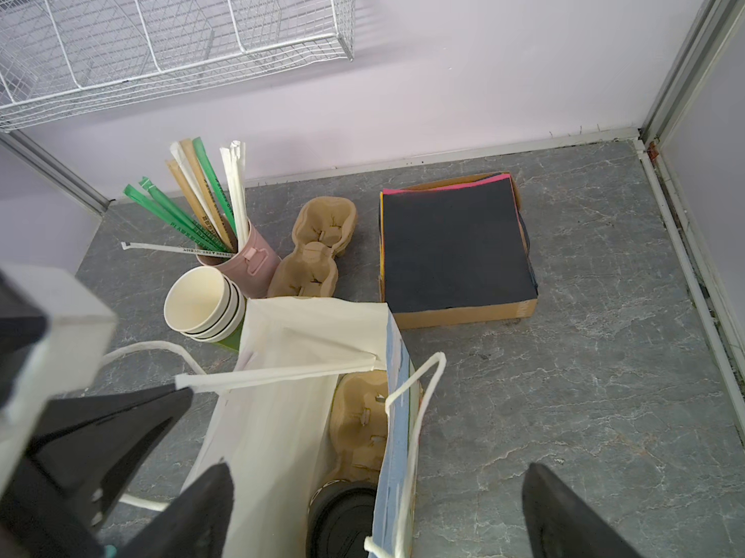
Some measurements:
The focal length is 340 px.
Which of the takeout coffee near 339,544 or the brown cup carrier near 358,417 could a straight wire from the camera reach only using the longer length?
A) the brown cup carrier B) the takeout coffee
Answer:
A)
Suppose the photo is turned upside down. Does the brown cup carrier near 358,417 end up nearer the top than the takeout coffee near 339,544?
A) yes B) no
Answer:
B)
